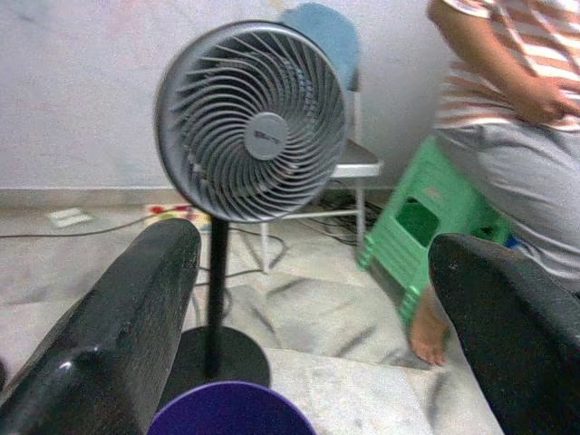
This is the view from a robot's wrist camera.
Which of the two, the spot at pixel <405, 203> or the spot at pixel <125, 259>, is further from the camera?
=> the spot at pixel <405, 203>
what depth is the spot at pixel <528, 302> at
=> around 65 millimeters
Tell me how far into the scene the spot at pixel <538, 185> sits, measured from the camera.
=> around 779 millimeters
